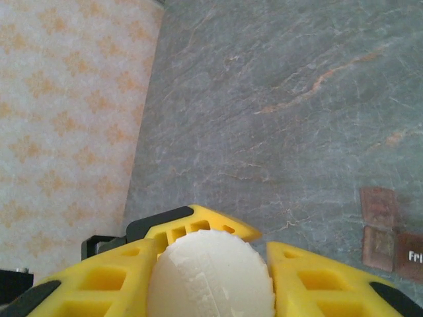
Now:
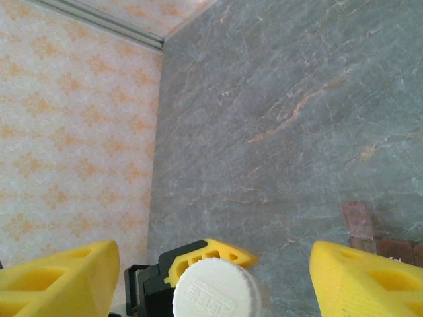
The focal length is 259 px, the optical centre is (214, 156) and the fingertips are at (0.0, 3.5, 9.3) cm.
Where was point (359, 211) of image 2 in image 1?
[383, 199]
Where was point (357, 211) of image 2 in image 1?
[381, 198]
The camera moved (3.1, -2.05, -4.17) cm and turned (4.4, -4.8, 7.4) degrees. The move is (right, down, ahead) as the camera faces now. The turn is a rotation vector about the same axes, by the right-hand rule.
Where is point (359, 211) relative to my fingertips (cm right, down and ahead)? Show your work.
Same point in image 1: (383, 199)
Lens distortion: small
Without the rotation = (383, 199) rotated by (-4.4, 4.8, -7.4) degrees = (424, 198)
Shift in x = 424 - 359 = 65 px
Pixels from centre = 424 - 214 = 210 px
Depth = (focal length * move right - pixels from centre * move ahead) / shift = (259 * 3.1 - 210 * (-4.17)) / 65 = (802.9 - (-875.7)) / 65 = 1678.6 / 65 = 25.8 cm
Right of the camera ~ 14.6 cm
Down from the camera ~ 5.6 cm
From the fingertips = (right, down, depth) - fingertips = (14.6, 5.6, 25.8) - (0.0, 3.5, 9.3) = (14.6, 2.1, 16.5) cm
Would the fingertips close on that exact spot? no
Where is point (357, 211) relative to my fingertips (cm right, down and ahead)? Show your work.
Same point in image 1: (381, 198)
Lens distortion: small
Without the rotation = (381, 198) rotated by (-4.4, 4.8, -7.4) degrees = (422, 197)
Shift in x = 422 - 357 = 65 px
Pixels from centre = 422 - 214 = 208 px
Depth = (focal length * move right - pixels from centre * move ahead) / shift = (259 * 3.1 - 208 * (-4.17)) / 65 = (802.9 - (-867.36)) / 65 = 1670.26 / 65 = 25.7 cm
Right of the camera ~ 14.4 cm
Down from the camera ~ 5.5 cm
From the fingertips = (right, down, depth) - fingertips = (14.4, 5.5, 25.7) - (0.0, 3.5, 9.3) = (14.4, 2.0, 16.4) cm
Would the fingertips close on that exact spot? no
